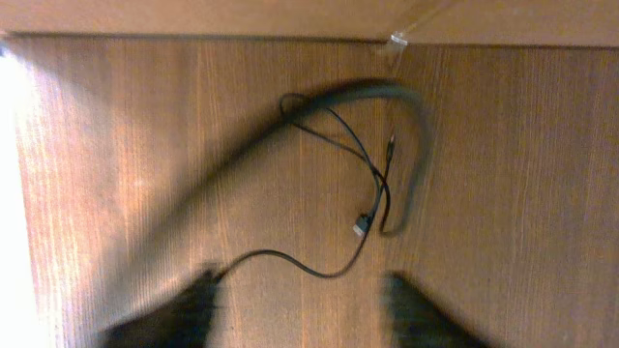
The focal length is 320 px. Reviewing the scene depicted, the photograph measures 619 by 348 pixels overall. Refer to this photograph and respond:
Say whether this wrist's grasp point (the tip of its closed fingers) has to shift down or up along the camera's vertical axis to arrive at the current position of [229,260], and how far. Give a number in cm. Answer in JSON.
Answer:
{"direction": "down", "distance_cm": 6.3}

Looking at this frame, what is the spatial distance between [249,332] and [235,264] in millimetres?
84

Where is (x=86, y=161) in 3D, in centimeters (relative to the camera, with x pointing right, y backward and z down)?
(-23.2, -32.2, -1.3)

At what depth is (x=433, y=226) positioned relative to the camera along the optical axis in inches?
15.12

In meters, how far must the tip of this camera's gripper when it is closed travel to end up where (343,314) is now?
0.317

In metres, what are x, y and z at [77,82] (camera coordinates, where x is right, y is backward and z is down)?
(-0.235, -0.314, -0.093)

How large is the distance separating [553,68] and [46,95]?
574 mm

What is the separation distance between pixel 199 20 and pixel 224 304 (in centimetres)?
30.0

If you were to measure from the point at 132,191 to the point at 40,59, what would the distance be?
0.510 ft

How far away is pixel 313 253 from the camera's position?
366mm

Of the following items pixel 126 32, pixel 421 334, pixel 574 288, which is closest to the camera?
pixel 421 334

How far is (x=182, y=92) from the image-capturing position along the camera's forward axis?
12.95 inches

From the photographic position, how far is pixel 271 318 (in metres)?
0.366

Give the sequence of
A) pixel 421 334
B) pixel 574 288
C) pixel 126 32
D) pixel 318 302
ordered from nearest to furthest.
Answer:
pixel 421 334 → pixel 126 32 → pixel 318 302 → pixel 574 288

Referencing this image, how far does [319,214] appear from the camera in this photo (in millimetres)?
362

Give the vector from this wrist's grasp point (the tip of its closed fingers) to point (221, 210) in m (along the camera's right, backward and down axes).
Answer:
(-0.098, -0.251, 0.006)

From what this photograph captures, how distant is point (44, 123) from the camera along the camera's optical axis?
31.4 cm

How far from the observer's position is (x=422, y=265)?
387 mm

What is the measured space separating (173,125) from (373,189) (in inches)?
9.16

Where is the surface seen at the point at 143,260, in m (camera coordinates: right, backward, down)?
(-0.182, -0.340, 0.094)

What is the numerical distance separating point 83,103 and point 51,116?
33 millimetres

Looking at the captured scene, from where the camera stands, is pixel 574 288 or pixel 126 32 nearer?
pixel 126 32

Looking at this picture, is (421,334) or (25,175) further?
(25,175)

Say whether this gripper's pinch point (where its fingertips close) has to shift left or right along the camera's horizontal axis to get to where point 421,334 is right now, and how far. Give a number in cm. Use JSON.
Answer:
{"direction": "right", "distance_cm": 2.6}

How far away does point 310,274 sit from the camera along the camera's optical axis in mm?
368

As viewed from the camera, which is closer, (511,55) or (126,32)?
(126,32)

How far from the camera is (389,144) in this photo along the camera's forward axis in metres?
0.366
